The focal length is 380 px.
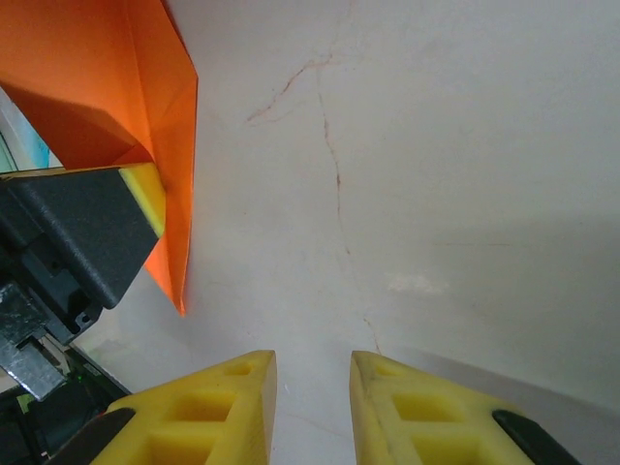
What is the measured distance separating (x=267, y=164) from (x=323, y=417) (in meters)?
0.107

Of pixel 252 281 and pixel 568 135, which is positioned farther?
pixel 252 281

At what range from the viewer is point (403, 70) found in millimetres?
94

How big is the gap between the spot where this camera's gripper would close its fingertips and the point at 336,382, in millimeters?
59

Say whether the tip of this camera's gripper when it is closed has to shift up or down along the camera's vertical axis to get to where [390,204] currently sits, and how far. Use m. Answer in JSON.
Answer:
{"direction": "up", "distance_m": 0.041}

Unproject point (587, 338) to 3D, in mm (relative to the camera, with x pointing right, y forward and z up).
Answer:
(62, 83, -23)

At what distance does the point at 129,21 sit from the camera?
16.6cm

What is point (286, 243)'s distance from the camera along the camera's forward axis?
0.470 feet

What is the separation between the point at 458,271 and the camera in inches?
3.91

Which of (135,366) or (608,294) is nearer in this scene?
(608,294)

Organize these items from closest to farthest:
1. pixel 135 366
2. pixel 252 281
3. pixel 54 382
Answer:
pixel 54 382
pixel 252 281
pixel 135 366

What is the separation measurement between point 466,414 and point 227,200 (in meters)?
0.123

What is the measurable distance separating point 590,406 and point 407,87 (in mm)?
87

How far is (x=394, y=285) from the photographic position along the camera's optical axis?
0.115 metres

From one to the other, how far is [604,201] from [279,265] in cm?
10.5

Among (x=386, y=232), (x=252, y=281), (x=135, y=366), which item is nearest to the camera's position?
(x=386, y=232)

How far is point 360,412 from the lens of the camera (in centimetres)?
7.6

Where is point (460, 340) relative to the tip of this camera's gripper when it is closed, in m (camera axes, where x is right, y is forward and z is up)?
(0.041, 0.011, 0.004)

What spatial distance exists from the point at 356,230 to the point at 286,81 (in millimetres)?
52

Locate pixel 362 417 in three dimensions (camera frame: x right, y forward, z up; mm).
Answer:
(11, 74, -36)

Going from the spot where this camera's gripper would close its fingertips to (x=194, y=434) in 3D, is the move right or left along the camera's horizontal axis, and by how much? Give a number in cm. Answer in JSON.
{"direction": "left", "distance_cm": 1.9}

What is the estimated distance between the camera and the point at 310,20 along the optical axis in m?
0.107

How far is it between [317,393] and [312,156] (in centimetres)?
9.8

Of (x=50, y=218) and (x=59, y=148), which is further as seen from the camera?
(x=59, y=148)

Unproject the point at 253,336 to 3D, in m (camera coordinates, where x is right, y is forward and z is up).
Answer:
(-0.026, 0.179, -0.049)

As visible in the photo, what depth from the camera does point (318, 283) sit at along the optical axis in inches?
5.43

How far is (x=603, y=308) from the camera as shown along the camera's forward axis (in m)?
0.080
